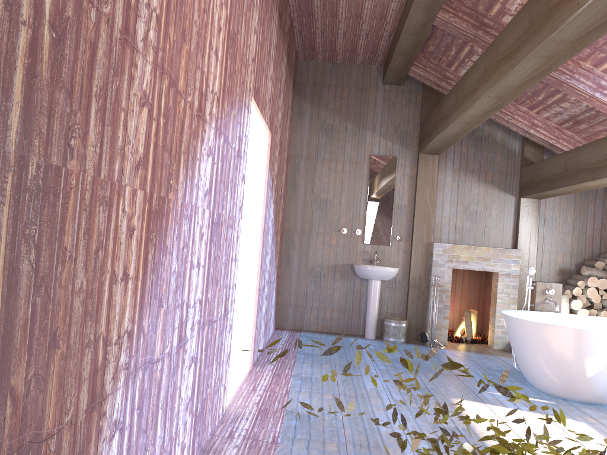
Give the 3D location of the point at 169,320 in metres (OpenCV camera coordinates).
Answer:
(-0.53, 0.36, 2.06)

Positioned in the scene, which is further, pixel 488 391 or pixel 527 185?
pixel 527 185

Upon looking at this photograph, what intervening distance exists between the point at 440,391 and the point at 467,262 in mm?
2676

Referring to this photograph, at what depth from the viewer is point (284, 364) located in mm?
5014

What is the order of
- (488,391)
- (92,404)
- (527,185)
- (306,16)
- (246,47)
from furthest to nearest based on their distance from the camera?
(527,185) → (306,16) → (488,391) → (246,47) → (92,404)

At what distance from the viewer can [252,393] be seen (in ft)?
13.0

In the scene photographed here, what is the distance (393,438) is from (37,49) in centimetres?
298

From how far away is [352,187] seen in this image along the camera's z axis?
7.06 m

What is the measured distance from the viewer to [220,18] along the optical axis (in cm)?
252

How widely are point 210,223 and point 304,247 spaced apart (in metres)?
4.45

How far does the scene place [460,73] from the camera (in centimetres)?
635

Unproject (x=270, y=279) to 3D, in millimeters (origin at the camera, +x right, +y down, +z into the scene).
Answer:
(-366, 577, 5843)

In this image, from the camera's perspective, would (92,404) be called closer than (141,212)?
Yes

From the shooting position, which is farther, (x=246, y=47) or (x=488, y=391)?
(x=488, y=391)

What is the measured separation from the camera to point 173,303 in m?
2.11

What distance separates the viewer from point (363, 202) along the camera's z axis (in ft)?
23.1

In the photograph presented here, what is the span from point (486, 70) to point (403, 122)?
2862mm

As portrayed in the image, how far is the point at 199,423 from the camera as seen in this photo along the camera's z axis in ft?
9.06

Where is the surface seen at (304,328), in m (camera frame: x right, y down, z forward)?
(0.02, 1.35, 7.02)

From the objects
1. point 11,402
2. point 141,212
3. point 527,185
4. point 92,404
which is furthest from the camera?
point 527,185

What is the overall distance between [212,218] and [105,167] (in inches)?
52.2

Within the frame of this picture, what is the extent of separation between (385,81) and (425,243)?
7.26ft

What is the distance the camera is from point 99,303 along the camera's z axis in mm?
1396
